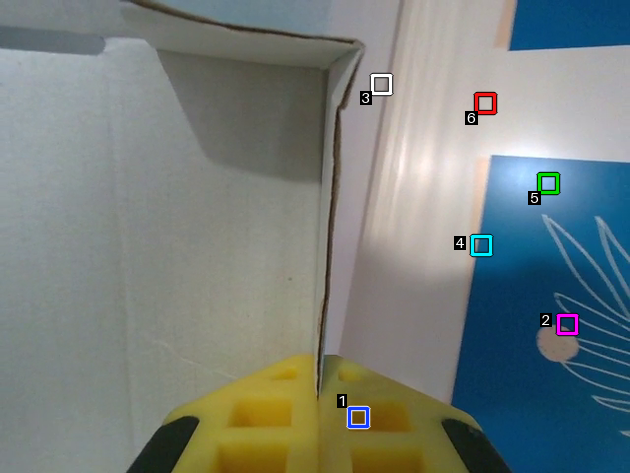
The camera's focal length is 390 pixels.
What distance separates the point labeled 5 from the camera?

Roughly 40.6 centimetres.

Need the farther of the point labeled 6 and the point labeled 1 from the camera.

The point labeled 6 is further.

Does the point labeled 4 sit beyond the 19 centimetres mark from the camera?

yes

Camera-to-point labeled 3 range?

Maybe 44.9 centimetres.

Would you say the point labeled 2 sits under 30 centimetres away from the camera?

no

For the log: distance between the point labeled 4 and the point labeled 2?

Around 11.2 centimetres, point to point.

